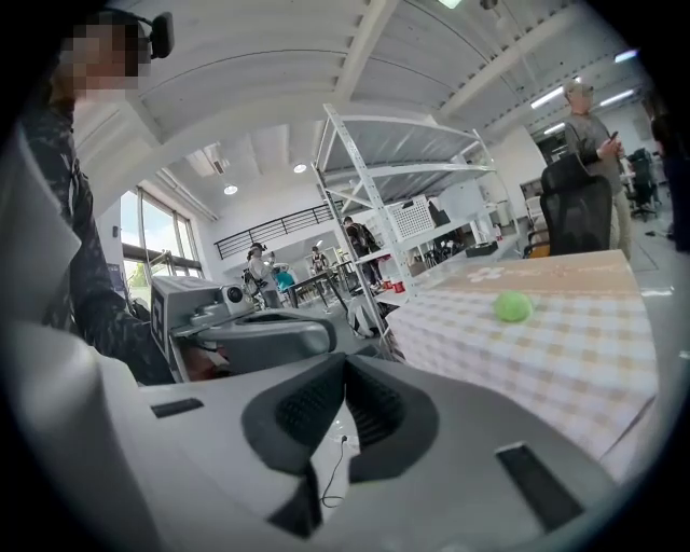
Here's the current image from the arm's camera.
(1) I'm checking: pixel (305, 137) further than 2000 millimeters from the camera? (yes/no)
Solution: yes
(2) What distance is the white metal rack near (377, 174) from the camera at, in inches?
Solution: approx. 30.7 inches
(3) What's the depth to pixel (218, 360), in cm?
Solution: approx. 10.0 centimeters
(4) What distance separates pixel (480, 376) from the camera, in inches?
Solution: approx. 11.9 inches
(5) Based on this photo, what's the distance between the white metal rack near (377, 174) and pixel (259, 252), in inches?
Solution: approx. 88.1 inches
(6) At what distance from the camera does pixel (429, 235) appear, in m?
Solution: approx. 0.859 meters
